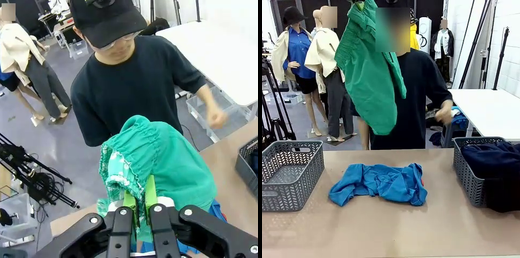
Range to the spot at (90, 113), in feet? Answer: 2.2 ft
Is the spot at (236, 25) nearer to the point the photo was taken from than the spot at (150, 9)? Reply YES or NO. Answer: YES
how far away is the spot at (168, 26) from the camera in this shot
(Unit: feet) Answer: 9.1 ft
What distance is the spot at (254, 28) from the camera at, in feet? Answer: 5.1 ft
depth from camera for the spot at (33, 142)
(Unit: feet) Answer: 8.3 ft
